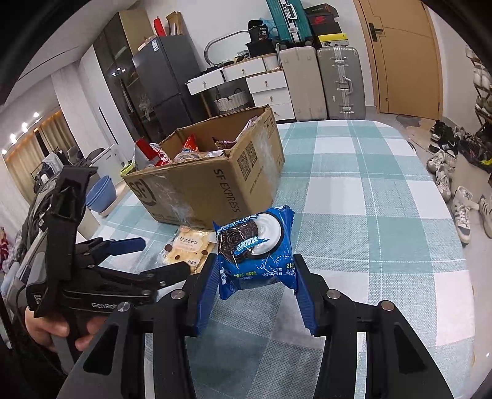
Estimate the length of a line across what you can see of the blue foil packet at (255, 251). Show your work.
Actual span ≈ 4.5 cm
Edges: (218, 255), (291, 249)
Span in pixels = √((291 − 218)² + (255 − 249)²) = 73 px
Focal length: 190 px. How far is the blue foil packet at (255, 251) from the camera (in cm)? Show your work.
Distance = focal length × actual span ÷ span in pixels = 190 × 4.5 ÷ 73 = 11.7 cm
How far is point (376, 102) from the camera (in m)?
1.559
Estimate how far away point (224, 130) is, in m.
0.313
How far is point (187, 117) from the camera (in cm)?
197.8
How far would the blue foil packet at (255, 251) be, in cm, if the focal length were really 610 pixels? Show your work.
Distance = focal length × actual span ÷ span in pixels = 610 × 4.5 ÷ 73 = 37.6 cm
